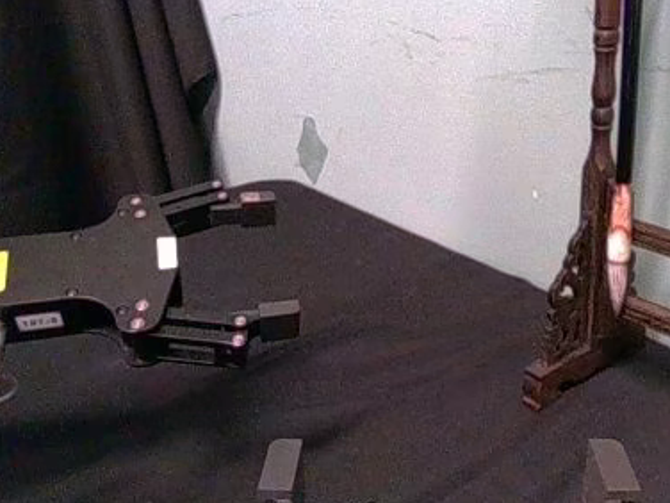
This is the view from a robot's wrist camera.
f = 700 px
Say the depth of the spot at pixel (45,41). Use a full sentence.
Answer:
The spot at pixel (45,41) sits 34.7 inches from the camera.
Tell me how far it is between the spot at pixel (503,24) and the spot at pixel (230,134). Use a full sentence.
Answer:
The spot at pixel (503,24) and the spot at pixel (230,134) are 22.2 inches apart.
In terms of distance from the camera, by what margin does the spot at pixel (296,61) exceed the spot at pixel (503,77)? Use a full sentence.
Answer:
Measured from the camera, the spot at pixel (296,61) sits behind the spot at pixel (503,77) by 10.2 inches.
Taking depth into account, what's the distance between the spot at pixel (651,384) and the spot at pixel (45,41)? Use a full sentence.
Answer:
Between the spot at pixel (651,384) and the spot at pixel (45,41), the distance is 31.2 inches.
Depth estimate for the spot at pixel (230,134), please. Use a full sentence.
Answer:
The camera depth at the spot at pixel (230,134) is 38.7 inches.
As seen in the photo, which lies farther from the camera: the spot at pixel (503,24) or the spot at pixel (651,384)? Use a full sentence.
Answer:
Between the spot at pixel (503,24) and the spot at pixel (651,384), the one lying at greater depth is the spot at pixel (503,24).
